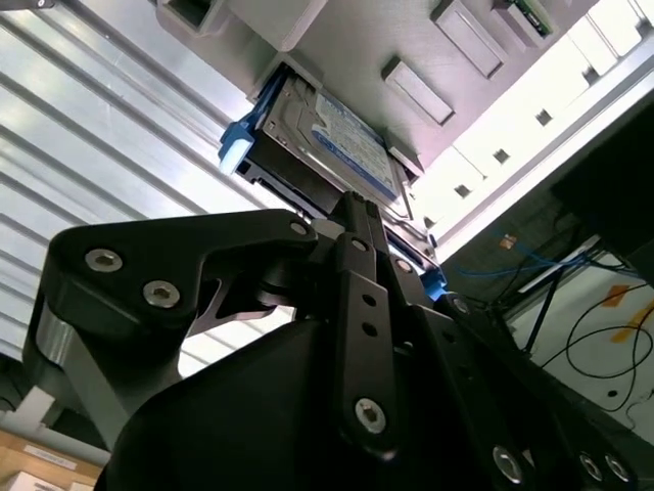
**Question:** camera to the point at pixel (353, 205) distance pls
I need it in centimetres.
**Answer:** 14.8 centimetres, roughly.

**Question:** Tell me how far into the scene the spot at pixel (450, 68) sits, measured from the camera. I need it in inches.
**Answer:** 10.9 inches, roughly.

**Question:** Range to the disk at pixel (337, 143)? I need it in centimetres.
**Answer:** 20.2 centimetres, roughly.

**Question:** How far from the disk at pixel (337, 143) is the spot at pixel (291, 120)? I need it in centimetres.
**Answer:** About 3.1 centimetres, straight-line.

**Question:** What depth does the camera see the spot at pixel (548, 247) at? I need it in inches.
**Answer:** Close to 52.0 inches.

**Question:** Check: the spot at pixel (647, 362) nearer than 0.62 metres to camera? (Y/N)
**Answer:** N

